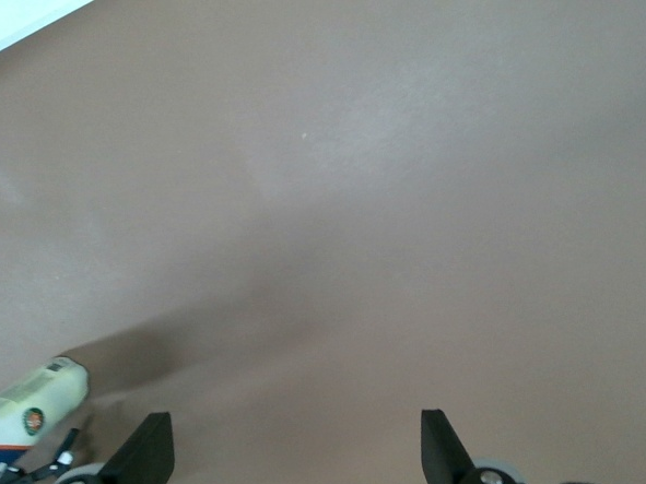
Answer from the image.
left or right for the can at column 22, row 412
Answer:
left
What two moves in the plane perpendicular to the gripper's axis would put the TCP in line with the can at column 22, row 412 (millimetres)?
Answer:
302 millimetres left, 126 millimetres down
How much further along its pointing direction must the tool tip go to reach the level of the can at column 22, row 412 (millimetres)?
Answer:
263 millimetres
